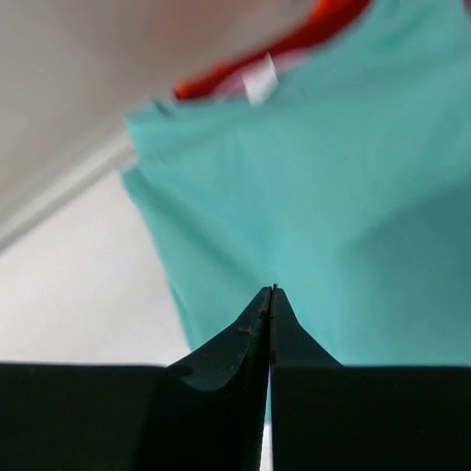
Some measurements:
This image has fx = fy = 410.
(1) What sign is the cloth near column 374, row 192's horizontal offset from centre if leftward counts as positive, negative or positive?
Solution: Negative.
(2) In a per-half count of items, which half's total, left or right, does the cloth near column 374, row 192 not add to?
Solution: Left.
